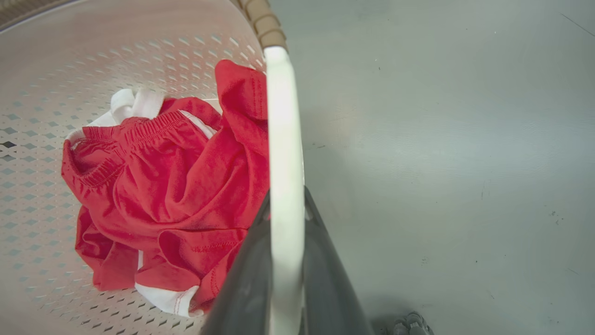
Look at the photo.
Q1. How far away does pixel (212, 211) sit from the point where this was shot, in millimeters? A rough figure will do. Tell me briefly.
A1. 176 mm or so.

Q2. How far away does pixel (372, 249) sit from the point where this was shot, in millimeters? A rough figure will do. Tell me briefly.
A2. 319 mm or so.

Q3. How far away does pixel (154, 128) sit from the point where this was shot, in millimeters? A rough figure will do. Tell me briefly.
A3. 188 mm or so.

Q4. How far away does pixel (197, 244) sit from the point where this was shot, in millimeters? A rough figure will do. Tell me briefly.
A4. 178 mm or so.

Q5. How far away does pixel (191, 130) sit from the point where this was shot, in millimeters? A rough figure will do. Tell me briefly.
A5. 188 mm or so.

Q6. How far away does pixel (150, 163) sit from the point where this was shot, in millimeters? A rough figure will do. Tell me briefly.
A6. 189 mm or so.

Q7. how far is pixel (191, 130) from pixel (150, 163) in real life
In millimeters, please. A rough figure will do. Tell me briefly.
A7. ~43 mm

